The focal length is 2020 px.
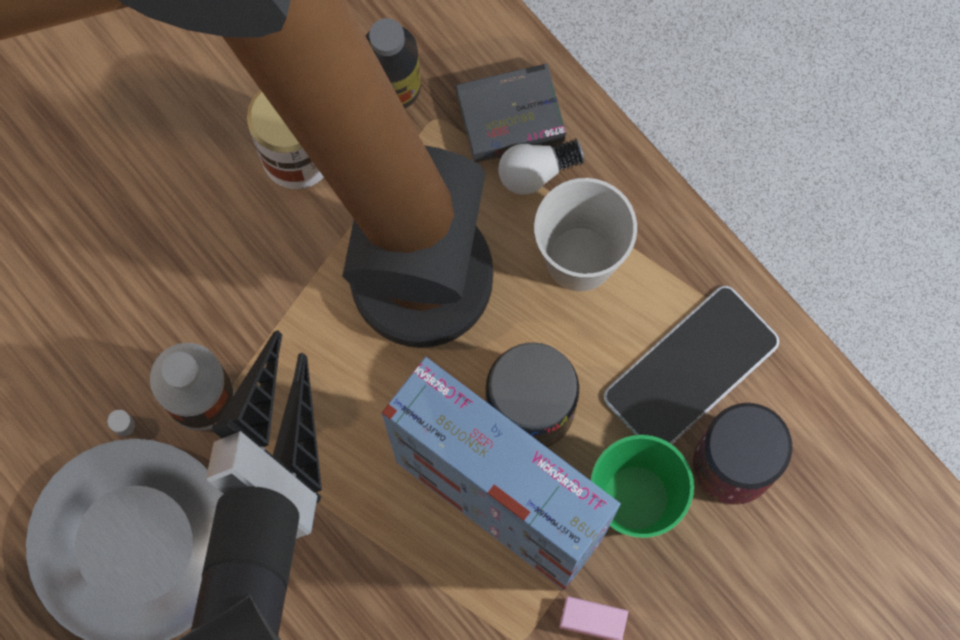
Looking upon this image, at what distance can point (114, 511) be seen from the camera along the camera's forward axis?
5.899ft

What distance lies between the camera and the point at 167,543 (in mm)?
1792

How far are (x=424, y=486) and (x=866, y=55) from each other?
3.494 ft

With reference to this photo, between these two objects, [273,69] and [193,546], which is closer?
[273,69]

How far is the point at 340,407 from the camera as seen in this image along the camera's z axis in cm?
182.1

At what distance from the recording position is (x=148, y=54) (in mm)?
1894

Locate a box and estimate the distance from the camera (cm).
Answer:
(510, 112), 184.9 cm

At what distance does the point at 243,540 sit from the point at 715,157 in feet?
4.41

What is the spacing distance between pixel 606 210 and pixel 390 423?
33.7 cm

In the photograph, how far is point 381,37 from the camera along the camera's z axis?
175.6 cm

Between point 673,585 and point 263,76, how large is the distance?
0.74m

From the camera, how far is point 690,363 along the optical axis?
182.0 centimetres

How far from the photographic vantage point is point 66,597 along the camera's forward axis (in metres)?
1.77

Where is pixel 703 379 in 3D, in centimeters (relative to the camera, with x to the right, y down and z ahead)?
(20.1, 5.3, 181.7)

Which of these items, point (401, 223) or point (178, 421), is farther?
point (178, 421)

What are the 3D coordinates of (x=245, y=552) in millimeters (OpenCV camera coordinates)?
(-154, 153, 1331)

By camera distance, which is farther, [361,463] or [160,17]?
[361,463]

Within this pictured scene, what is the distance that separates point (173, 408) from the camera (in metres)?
1.73
